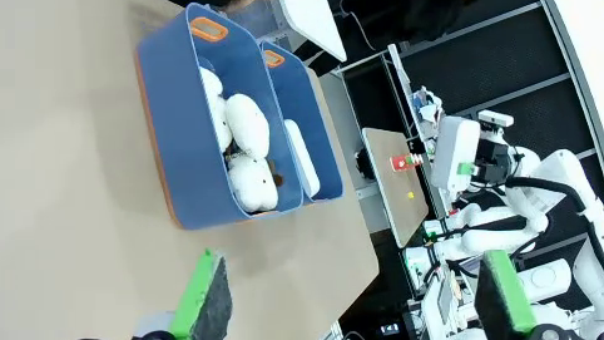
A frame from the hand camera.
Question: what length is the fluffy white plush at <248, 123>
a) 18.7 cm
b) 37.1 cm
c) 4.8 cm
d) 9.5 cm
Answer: d

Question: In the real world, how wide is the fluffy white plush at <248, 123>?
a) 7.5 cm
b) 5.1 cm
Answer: b

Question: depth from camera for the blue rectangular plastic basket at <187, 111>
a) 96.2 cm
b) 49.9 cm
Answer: b

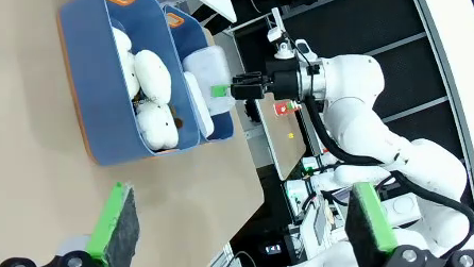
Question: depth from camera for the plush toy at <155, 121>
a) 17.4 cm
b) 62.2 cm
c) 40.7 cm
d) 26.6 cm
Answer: b

